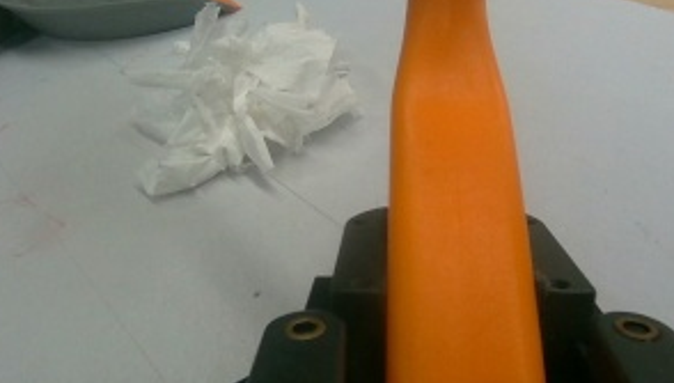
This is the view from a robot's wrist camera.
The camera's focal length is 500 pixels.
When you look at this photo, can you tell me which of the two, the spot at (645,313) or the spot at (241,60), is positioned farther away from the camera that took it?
The spot at (241,60)
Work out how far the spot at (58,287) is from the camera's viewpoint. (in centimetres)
22.1 centimetres
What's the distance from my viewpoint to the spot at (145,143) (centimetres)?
29.3 centimetres
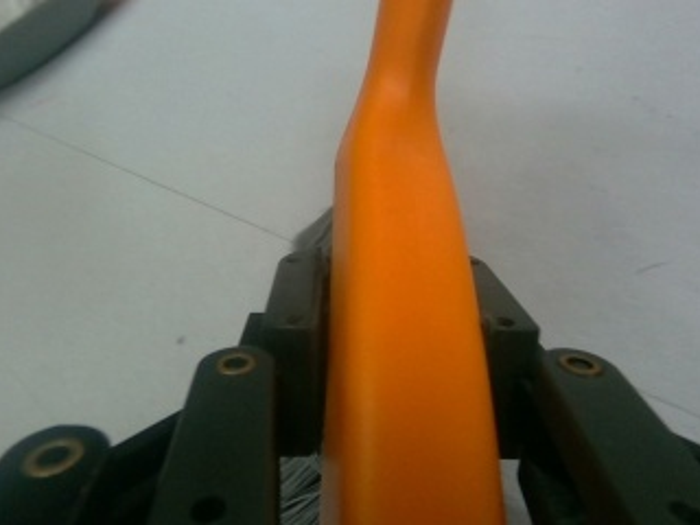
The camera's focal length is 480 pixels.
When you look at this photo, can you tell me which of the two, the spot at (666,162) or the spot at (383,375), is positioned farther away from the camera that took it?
The spot at (666,162)
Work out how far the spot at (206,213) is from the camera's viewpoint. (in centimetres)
18.5 centimetres
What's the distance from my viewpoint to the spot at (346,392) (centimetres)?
7.0 centimetres
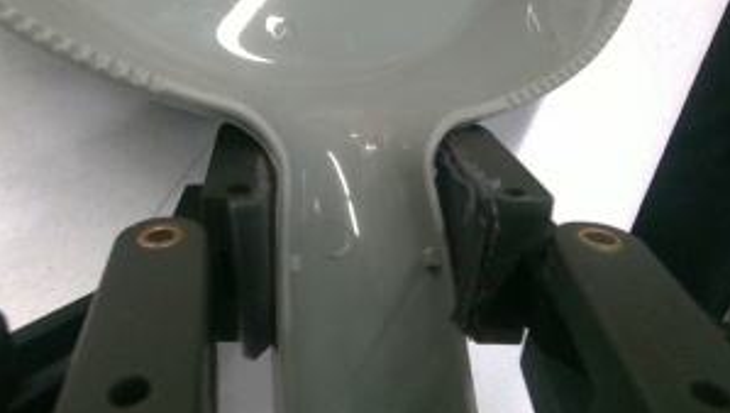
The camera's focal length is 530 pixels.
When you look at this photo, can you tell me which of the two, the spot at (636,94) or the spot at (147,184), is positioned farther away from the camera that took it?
The spot at (636,94)
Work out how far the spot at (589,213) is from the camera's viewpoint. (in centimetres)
15.0 centimetres
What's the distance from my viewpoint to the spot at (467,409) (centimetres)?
8.4 centimetres
